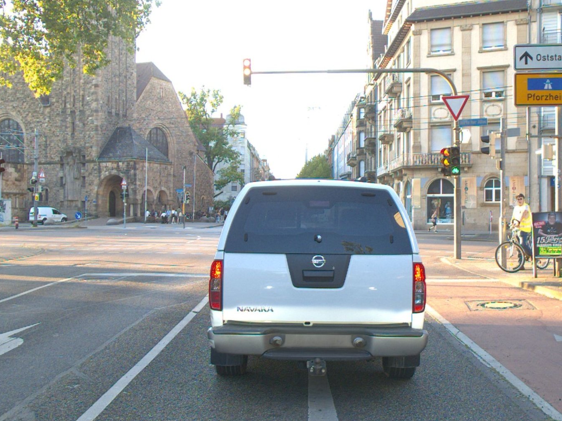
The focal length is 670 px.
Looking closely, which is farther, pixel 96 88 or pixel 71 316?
pixel 96 88

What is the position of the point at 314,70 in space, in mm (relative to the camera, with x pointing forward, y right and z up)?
(21209, 1082, 4235)

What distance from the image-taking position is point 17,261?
21.9 meters

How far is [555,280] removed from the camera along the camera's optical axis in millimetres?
12051

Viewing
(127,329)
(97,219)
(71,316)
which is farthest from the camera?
(97,219)

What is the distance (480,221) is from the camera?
48.7m

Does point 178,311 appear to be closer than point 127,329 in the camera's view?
No

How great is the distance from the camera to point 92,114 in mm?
78091

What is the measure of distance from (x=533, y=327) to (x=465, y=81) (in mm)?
43515

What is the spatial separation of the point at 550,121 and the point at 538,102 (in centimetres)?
3713

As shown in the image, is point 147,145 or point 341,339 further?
point 147,145

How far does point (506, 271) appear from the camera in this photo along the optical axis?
15056 mm

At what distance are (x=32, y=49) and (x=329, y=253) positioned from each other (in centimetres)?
2166

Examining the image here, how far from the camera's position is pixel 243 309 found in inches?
206

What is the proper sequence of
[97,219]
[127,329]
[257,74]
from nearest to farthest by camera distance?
[127,329]
[257,74]
[97,219]

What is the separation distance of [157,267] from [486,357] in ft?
38.6

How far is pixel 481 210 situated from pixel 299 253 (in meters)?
45.8

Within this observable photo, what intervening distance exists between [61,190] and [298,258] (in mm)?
79078

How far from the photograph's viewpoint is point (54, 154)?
80.5 meters

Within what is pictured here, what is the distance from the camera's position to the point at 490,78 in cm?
4863

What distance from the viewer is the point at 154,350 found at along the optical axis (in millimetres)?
7262

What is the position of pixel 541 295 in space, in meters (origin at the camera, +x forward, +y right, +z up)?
(10.88, 4.33, -1.35)

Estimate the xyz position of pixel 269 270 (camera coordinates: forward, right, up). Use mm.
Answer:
(5251, -92, -450)
